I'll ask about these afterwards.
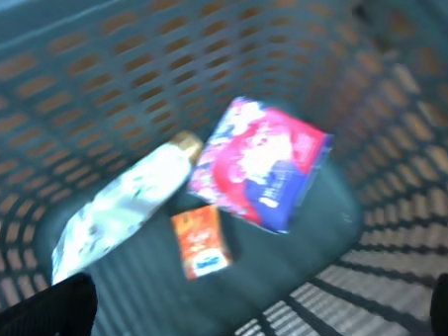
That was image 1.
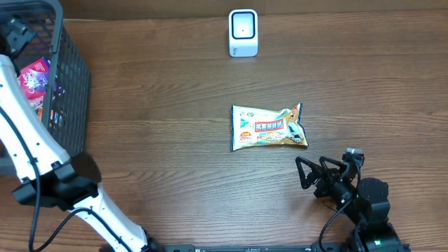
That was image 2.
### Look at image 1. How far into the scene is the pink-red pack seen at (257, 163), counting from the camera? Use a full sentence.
By my estimate, the pink-red pack seen at (257, 163) is 35.3 cm from the camera.

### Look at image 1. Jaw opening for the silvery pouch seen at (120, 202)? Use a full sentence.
A gripper closing on the silvery pouch seen at (120, 202) needs an opening of about 5.8 cm.

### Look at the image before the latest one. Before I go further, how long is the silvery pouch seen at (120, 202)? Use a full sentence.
Taking its longest dimension, the silvery pouch seen at (120, 202) measures about 20.7 cm.

